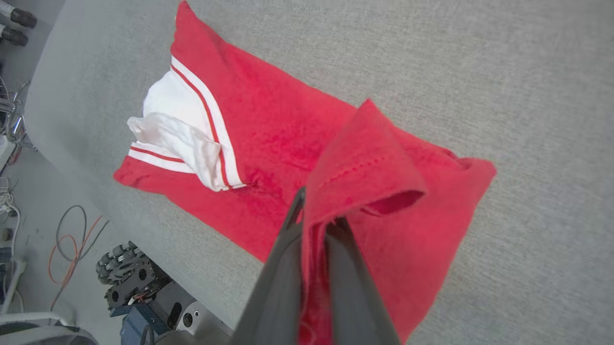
camera range to the garment seen at (268, 120) = 19 centimetres
camera-nearest of the surface at (192, 45) and the surface at (557, 239) = the surface at (557, 239)
larger camera distance the surface at (549, 140) or the surface at (252, 96) = the surface at (252, 96)
closer one (the surface at (428, 75), the surface at (89, 14)) = the surface at (428, 75)
depth of the surface at (471, 290) = 15 centimetres
